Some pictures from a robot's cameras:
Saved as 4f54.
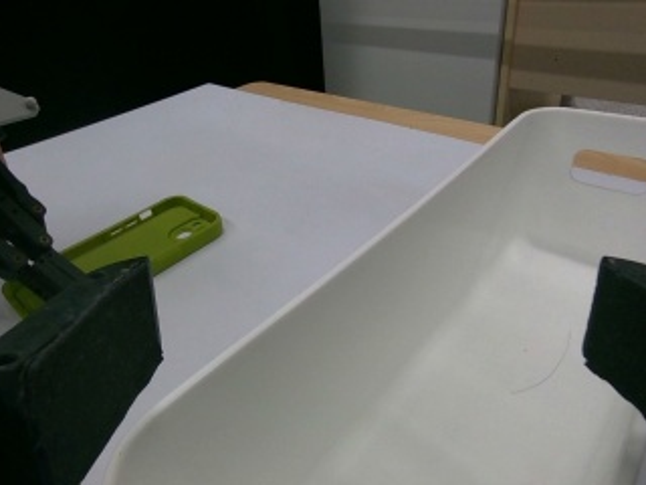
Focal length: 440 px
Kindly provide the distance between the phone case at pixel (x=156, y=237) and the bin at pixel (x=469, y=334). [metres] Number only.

0.254

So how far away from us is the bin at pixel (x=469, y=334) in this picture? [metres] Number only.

0.239

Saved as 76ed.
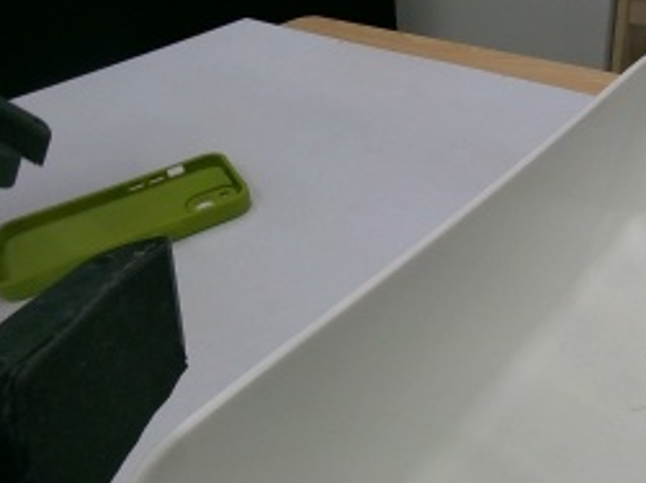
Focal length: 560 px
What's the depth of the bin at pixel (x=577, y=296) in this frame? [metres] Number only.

0.245

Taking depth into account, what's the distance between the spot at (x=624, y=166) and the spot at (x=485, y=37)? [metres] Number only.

1.531

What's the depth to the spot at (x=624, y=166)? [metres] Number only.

0.247

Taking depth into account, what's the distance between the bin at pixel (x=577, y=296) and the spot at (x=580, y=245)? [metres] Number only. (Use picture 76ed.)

0.025

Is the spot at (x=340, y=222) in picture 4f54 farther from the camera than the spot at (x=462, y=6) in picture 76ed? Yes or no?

no

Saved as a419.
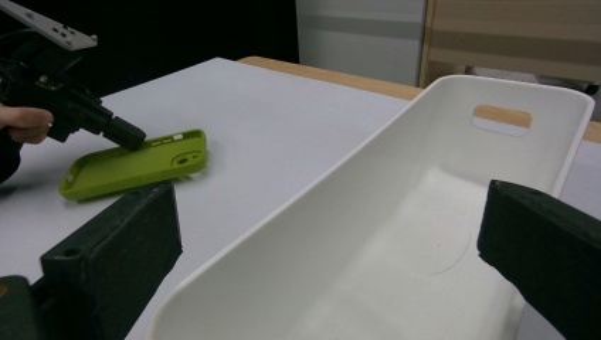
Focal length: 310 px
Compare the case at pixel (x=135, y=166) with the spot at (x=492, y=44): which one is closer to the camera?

case at pixel (x=135, y=166)

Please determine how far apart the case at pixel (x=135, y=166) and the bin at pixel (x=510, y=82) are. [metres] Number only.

0.366

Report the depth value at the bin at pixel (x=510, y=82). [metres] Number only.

0.227

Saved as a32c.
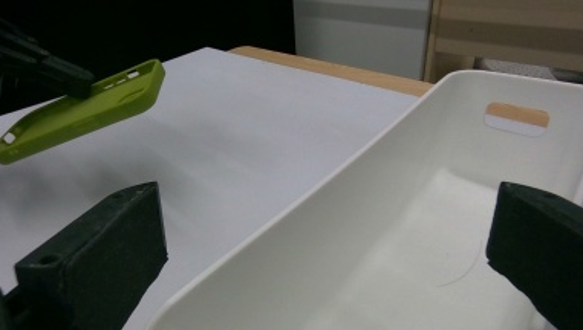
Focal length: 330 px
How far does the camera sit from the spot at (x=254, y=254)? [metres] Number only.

0.137

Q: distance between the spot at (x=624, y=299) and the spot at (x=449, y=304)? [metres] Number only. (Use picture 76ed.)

0.118

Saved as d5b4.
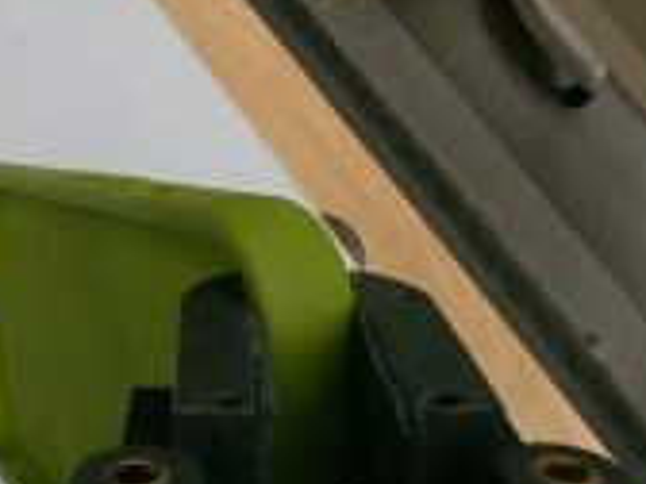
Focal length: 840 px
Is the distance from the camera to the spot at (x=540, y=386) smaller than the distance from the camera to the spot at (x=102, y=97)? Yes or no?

no

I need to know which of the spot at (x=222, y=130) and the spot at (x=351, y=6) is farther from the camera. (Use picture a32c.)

spot at (x=351, y=6)

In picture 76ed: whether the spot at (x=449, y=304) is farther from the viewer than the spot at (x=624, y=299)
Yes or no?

no

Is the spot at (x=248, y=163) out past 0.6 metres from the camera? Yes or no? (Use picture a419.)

no

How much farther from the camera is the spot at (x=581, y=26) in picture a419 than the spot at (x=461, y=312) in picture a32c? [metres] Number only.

0.849

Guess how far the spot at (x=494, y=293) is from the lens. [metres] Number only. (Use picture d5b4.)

1.541

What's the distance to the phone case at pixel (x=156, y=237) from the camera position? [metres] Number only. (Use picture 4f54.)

0.361

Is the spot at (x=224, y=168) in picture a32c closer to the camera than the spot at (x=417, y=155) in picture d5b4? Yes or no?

yes

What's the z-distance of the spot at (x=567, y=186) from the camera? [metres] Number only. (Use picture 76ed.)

0.208

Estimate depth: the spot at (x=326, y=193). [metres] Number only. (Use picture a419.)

0.167

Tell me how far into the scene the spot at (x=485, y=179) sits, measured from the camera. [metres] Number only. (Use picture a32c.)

0.275

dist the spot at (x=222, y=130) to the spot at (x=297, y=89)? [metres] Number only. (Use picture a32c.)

0.141

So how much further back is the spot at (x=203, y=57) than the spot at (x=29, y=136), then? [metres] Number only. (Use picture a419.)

0.752

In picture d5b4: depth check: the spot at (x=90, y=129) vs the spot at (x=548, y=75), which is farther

spot at (x=548, y=75)

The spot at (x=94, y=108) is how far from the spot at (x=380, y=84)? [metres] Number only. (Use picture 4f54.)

1.104

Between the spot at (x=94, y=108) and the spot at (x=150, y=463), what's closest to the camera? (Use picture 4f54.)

spot at (x=150, y=463)

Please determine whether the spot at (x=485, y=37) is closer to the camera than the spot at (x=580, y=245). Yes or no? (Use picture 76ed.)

no

